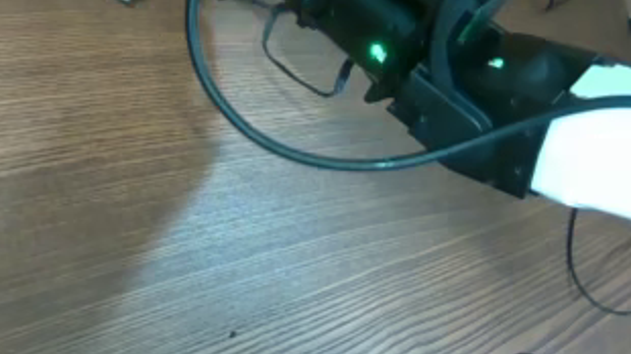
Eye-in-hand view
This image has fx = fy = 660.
Can you tell me whether point (45, 241) or point (283, 342) is closer to the camera?
Answer: point (45, 241)
Distance from point (402, 253) to point (74, 159)?
Answer: 0.288 m
If I'm looking through this camera, how far away is point (21, 228)?
Answer: 0.329 m
Report the depth value at point (74, 159).
Answer: 0.354 m
